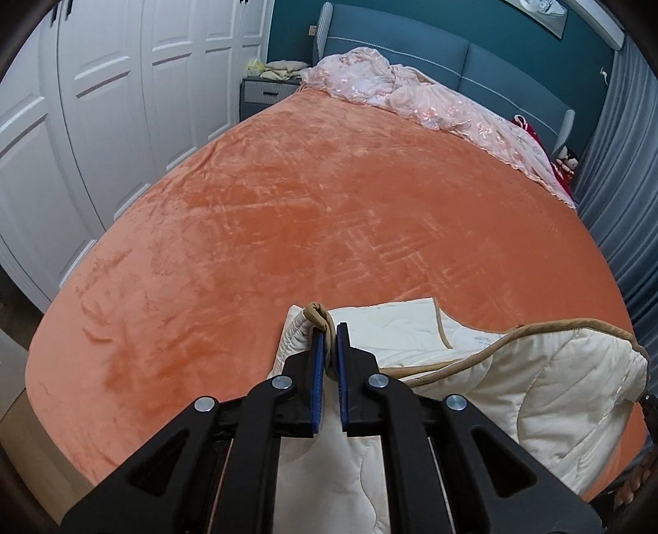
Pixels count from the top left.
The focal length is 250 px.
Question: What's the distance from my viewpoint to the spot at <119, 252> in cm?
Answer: Somewhere near 28.3 cm.

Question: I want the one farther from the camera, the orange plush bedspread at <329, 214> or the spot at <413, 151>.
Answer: The spot at <413, 151> is more distant.

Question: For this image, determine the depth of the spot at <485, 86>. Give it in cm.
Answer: That's 106.6 cm.

